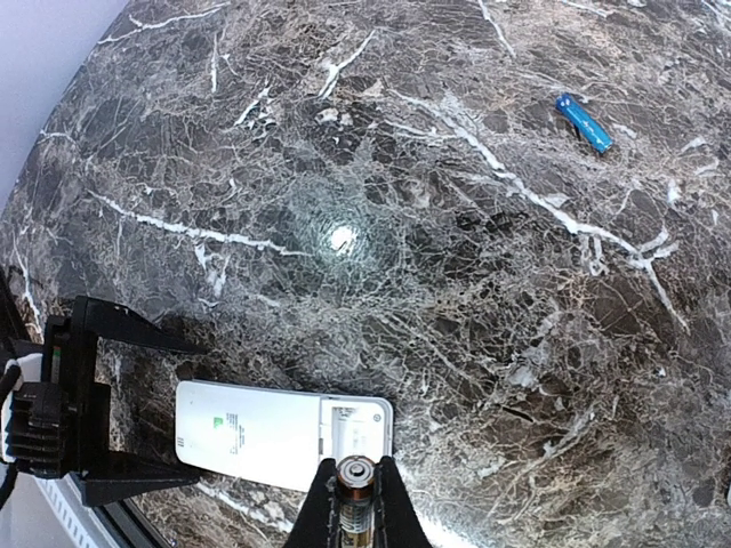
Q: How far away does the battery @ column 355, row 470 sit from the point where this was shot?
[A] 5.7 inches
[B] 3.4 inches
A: [B] 3.4 inches
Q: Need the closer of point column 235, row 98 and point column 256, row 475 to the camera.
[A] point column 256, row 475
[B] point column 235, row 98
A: [A] point column 256, row 475
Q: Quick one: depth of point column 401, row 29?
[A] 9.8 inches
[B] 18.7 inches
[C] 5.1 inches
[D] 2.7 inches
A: [A] 9.8 inches
